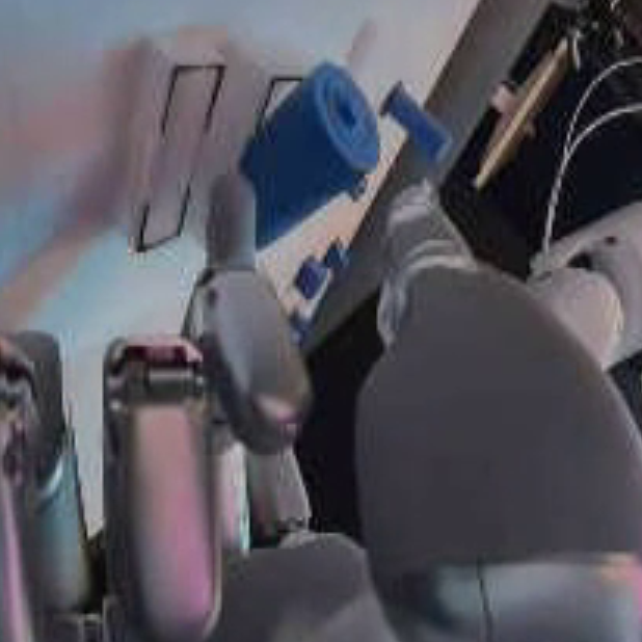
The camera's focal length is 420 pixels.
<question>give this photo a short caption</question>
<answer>robot hand near blue parts on a table</answer>
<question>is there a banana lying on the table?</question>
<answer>no, there isn't</answer>
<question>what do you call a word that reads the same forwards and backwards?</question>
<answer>a palindrome</answer>
<question>Figure out whether the spot at (119, 297) or the spot at (57, 194) is nearer the camera.</question>
<answer>spot at (57, 194)</answer>
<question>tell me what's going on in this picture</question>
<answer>grey, shiny robot fingers fill the lower part of the view, reaching toward a pale table. on the table there's a chunky blue cylinder with a hole in its end, some smaller blue pieces and black rectangular outlines. past the table edge it's dark, with a white cable and a tan strip of something.</answer>
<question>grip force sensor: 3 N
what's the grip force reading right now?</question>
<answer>3 N</answer>
